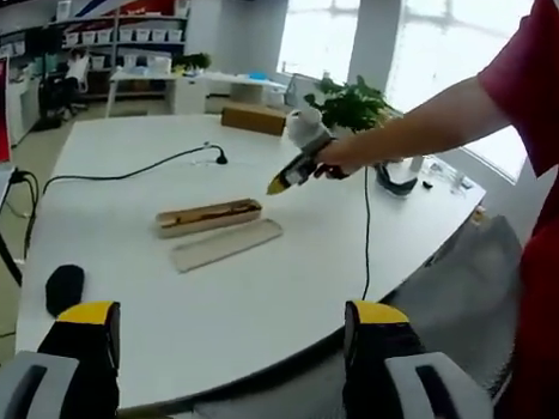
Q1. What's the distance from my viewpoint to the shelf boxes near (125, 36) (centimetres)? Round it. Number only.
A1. 367

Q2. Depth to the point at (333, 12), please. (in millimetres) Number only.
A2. 3010

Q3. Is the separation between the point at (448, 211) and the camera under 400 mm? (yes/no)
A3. No

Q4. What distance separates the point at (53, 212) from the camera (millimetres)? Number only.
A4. 395

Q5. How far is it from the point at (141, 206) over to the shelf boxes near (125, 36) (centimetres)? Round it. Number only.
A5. 560

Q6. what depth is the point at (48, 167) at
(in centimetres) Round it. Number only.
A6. 178

